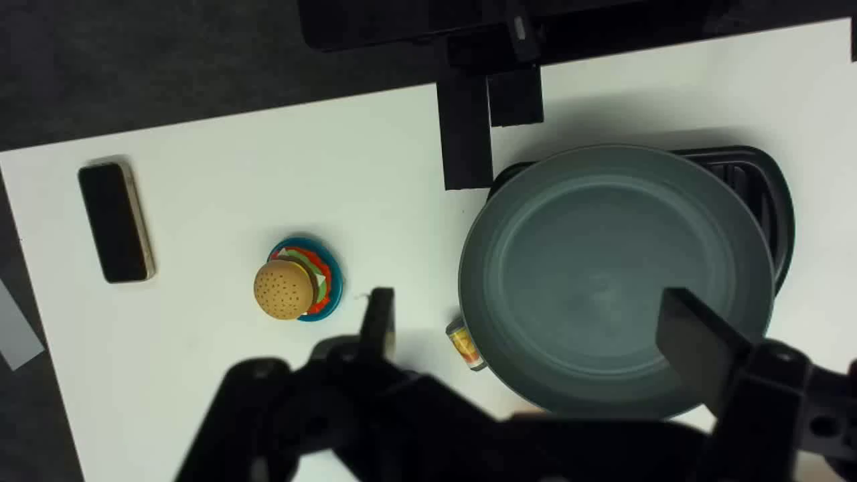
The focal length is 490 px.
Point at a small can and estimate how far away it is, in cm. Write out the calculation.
Position in the image: (456, 330)
Edges: (452, 322), (478, 370)
Apparent span = sqrt((478 - 452)^2 + (370 - 322)^2) = 55 px
Actual span ≈ 5.7 cm
Depth = focal length * actual span / apparent span = 490 * 5.7 / 55 = 50.8 cm
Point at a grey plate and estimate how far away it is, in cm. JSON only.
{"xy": [614, 225], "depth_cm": 44.8}
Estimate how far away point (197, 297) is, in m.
0.623
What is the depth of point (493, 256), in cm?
46.2
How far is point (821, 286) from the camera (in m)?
0.432
